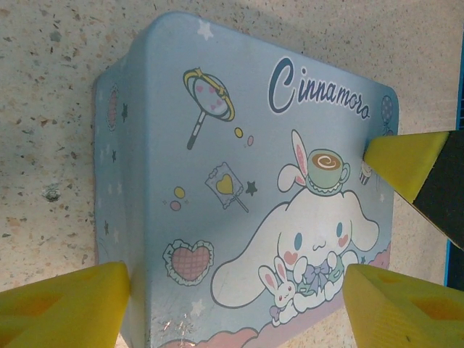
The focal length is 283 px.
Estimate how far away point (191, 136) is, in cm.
8.9
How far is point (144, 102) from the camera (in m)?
0.08
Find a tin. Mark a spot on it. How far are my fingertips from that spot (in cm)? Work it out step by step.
Where the fingertips would meet: at (235, 277), depth ~ 9.3 cm
Tin: at (239, 182), depth ~ 10.3 cm
Forward = object depth - fingertip depth = 10.3 - 9.3 = 1.0 cm
Right of the fingertips ~ 0.2 cm
Down from the fingertips ~ -3.1 cm
Distance = sqrt(forward**2 + right**2 + down**2) = sqrt(1.0**2 + 0.2**2 + (-3.1)**2) = 3.3 cm
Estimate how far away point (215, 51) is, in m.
0.09
